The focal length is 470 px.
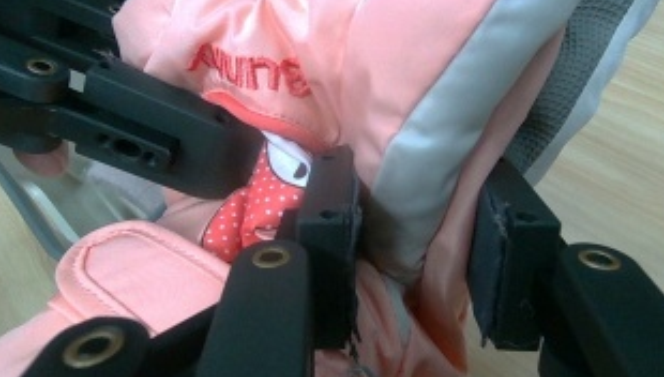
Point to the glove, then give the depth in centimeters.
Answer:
(410, 26), 7.2 centimeters

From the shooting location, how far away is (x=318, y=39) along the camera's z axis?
8.7cm

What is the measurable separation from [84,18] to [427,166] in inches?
4.10

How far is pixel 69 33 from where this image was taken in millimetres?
134

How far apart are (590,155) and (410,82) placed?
269 mm

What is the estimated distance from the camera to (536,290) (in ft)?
0.242

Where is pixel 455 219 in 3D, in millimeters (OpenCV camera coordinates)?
(24, 6, 90)

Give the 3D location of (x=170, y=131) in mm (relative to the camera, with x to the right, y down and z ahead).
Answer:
(-30, -11, 88)

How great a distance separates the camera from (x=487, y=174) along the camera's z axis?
0.088 metres

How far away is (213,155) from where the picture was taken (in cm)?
9.1

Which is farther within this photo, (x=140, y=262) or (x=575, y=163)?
(x=575, y=163)

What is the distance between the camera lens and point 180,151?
0.090 meters

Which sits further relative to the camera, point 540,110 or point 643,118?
point 643,118

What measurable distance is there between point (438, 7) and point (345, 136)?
3.3cm

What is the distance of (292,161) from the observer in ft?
0.306

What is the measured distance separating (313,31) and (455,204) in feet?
0.140

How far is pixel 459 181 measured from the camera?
0.088m

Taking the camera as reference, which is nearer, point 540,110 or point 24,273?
point 540,110
